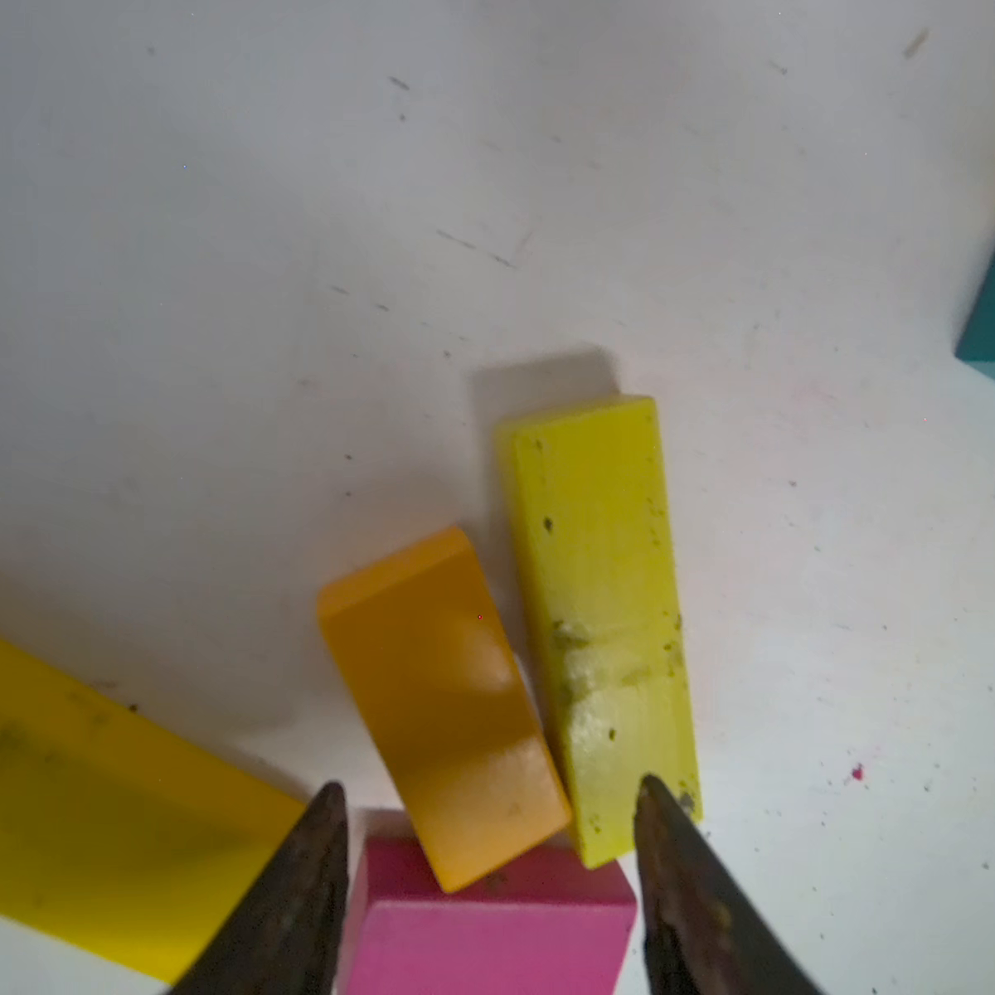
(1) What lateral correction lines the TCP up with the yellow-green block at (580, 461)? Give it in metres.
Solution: Something like 0.017 metres right.
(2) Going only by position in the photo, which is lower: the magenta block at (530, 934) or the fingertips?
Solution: In the photo, the magenta block at (530, 934) appears lower than the fingertips.
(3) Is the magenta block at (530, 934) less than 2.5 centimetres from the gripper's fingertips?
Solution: no
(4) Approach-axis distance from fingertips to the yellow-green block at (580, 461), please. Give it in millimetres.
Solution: About 30 millimetres, forward only.
